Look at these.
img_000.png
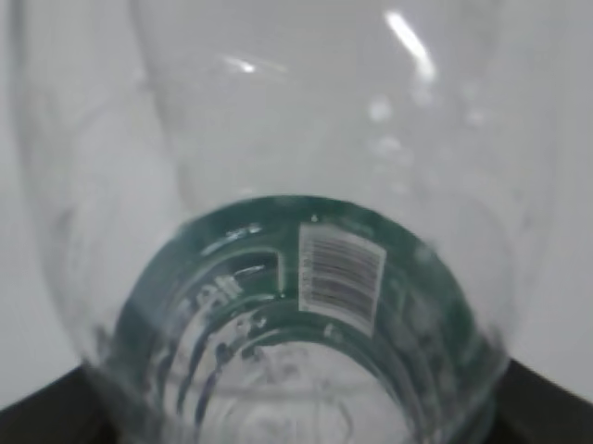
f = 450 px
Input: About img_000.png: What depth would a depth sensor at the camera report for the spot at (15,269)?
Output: Depth: 29.3 cm.
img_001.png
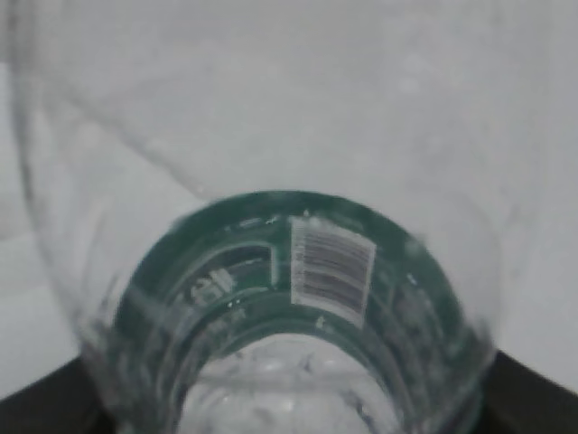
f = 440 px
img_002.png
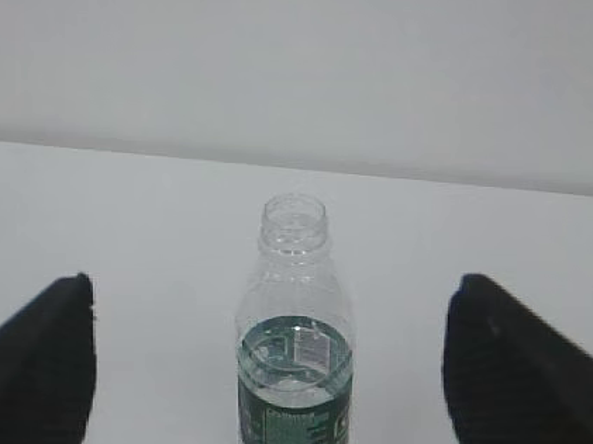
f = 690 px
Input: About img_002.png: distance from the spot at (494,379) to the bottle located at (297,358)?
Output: Looks like 23.2 cm.
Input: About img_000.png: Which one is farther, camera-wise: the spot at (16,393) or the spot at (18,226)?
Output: I think the spot at (18,226).
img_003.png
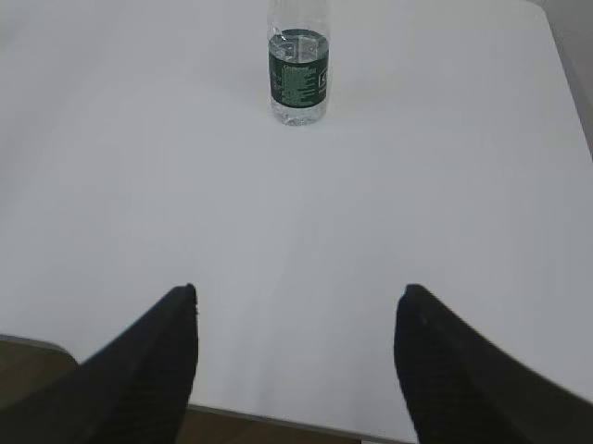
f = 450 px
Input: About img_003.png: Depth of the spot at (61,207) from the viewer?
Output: I'd say 41.8 cm.
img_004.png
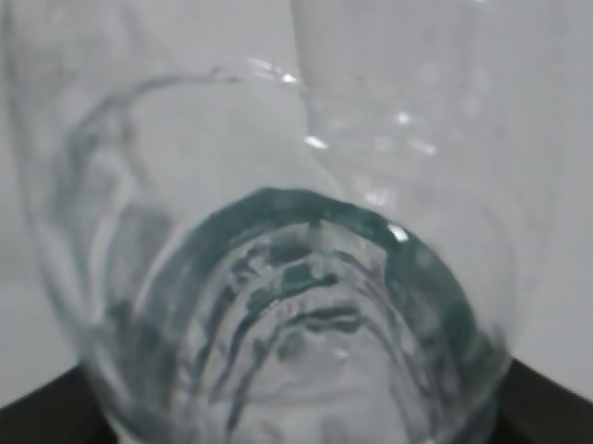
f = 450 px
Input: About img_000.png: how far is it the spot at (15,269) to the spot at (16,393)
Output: It comes to 7.8 cm.
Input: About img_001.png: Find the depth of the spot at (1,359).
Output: Close to 30.4 cm.
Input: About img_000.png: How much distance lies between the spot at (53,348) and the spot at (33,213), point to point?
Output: Just about 9.1 cm.
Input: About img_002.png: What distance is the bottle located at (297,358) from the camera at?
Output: Depth: 32.8 cm.
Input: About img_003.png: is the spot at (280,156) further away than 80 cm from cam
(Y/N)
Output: N
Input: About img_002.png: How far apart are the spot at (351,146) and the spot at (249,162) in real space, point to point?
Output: Just about 10.1 cm.
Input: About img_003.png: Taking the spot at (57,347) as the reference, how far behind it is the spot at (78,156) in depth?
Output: 11.4 cm farther.
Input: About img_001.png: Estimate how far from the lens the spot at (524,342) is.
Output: Roughly 37.3 cm from the viewpoint.
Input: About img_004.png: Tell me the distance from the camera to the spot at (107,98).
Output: I'd estimate 27.3 cm.
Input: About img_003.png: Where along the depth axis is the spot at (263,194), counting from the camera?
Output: Depth: 43.1 cm.
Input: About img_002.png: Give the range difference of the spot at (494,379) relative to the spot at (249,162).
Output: Something like -56.9 cm.
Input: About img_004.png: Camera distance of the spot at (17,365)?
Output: Maybe 20.2 cm.
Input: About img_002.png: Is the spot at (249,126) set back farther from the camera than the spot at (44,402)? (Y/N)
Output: Y
